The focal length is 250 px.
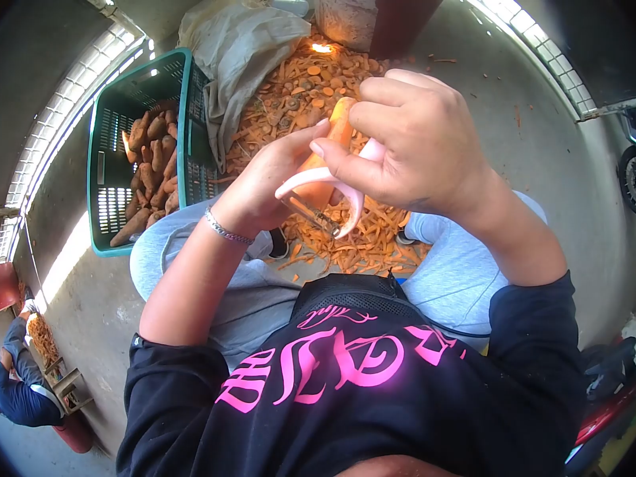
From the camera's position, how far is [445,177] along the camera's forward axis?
0.427 ft

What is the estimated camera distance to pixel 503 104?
2.192 ft

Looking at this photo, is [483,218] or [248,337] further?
[248,337]

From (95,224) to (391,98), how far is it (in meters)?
0.714

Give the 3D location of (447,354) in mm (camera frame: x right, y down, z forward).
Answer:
(125, 112, 192)

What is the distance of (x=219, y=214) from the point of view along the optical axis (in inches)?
7.66

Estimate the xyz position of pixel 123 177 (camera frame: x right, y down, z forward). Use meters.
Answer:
(-0.606, -0.191, 0.568)

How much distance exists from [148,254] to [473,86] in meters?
1.090

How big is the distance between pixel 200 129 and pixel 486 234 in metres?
0.617

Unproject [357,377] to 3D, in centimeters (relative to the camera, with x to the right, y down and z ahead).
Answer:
(3.5, 12.2, 18.8)

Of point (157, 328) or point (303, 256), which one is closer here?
point (157, 328)

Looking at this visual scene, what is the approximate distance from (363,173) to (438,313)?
0.994ft

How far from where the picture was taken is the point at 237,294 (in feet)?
1.142

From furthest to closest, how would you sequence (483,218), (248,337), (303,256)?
(303,256) → (248,337) → (483,218)

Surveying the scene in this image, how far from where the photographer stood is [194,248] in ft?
0.674

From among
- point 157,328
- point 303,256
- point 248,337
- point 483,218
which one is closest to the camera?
point 483,218

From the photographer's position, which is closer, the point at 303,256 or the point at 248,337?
the point at 248,337

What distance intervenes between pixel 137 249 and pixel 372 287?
35.2cm

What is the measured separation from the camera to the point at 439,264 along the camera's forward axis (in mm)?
375

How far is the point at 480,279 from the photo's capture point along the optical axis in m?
0.302

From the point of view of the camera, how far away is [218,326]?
12.47 inches

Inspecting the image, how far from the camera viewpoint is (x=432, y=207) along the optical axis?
15.1 cm

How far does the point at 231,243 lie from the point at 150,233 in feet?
0.624
